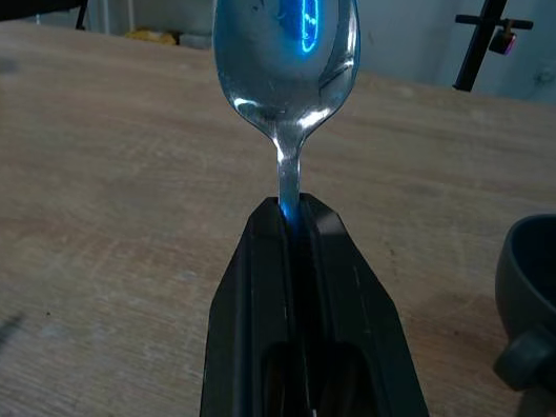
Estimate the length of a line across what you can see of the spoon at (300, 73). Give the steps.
True size: about 3.7 cm
Opposite edges: (219, 73), (355, 73)
Size in pixels = 355 - 219 = 136 px
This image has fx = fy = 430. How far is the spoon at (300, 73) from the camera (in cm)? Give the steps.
Distance from the camera = focal length * true size / size in pixels = 430 * 3.7 / 136 = 11.7 cm
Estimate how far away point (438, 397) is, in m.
0.206
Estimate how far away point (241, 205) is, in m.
0.329
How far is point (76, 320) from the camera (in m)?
0.234
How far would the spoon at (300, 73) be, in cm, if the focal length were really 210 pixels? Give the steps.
Distance from the camera = focal length * true size / size in pixels = 210 * 3.7 / 136 = 5.7 cm
